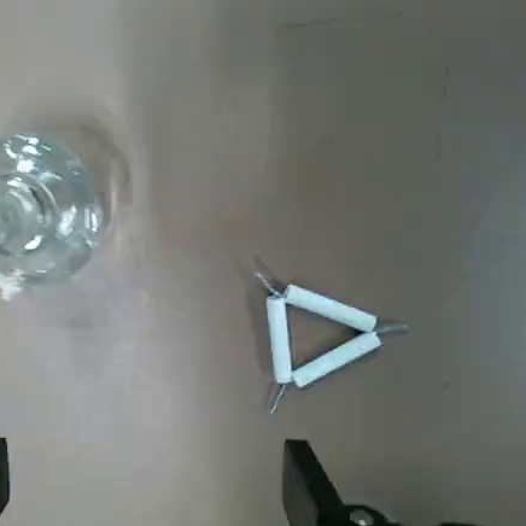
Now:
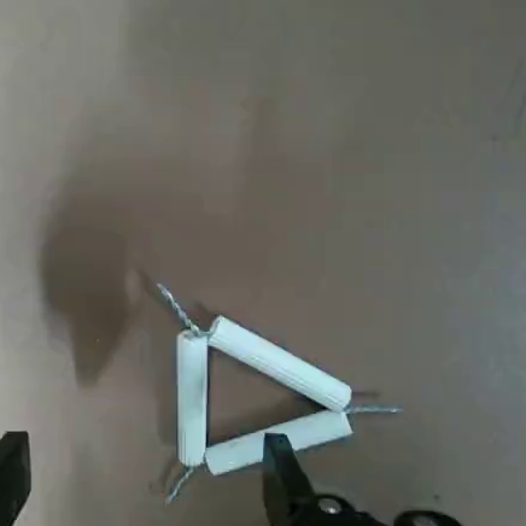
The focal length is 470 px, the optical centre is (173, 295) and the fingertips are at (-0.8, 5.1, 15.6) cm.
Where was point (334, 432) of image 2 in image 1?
[370, 345]
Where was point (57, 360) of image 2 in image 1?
[191, 328]
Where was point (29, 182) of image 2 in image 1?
[170, 223]
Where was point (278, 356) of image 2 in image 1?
[328, 304]
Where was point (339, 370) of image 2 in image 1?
[366, 307]
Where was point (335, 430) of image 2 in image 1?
[370, 344]
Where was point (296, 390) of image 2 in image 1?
[342, 322]
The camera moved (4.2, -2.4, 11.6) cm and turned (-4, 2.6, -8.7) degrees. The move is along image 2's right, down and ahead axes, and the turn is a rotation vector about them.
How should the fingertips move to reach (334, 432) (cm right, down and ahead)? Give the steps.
In image 1: (370, 345)
Lens distortion: small
Corrected for the turn = (370, 345) rotated by (4, -2.6, 8.7) degrees = (337, 338)
Disparity in y = 338 - 432 = -94 px
Pixels from centre = 338 - 295 = 43 px
Depth = (focal length × move down - pixels from centre × move ahead) / disparity = (470 × (-2.4) - 43 × 11.6) / (-94) = (-1128 - 498.8) / (-94) = -1626.8 / (-94) = 17.3 cm
Right of the camera = (x - centre x) × depth / focal length = (334 - 173) × 17.3 / 470 = 5.9 cm
Down from the camera = (y - centre y) × depth / focal length = (432 - 295) × 17.3 / 470 = 5.0 cm
From the fingertips = (right, down, depth) - fingertips = (5.9, 5.0, 17.3) - (-0.8, 5.1, 15.6) = (6.7, -0.1, 1.7) cm
Between the fingers? no
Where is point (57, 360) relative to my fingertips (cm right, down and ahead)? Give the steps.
In image 1: (191, 328)
Lens distortion: small
Corrected for the turn = (191, 328) rotated by (4, -2.6, 8.7) degrees = (167, 296)
Disparity in x = 167 - 57 = 110 px
Pixels from centre = 167 - 173 = -6 px
Depth = (focal length × move right - pixels from centre × move ahead) / disparity = (470 × 4.2 - (-6) × 11.6) / 110 = (1974 - (-69.6)) / 110 = 2043.6 / 110 = 18.6 cm
Right of the camera = (x - centre x) × depth / focal length = (57 - 173) × 18.6 / 470 = -4.6 cm
Down from the camera = (y - centre y) × depth / focal length = (360 - 295) × 18.6 / 470 = 2.6 cm
From the fingertips = (right, down, depth) - fingertips = (-4.6, 2.6, 18.6) - (-0.8, 5.1, 15.6) = (-3.8, -2.5, 3.0) cm
Between the fingers? no
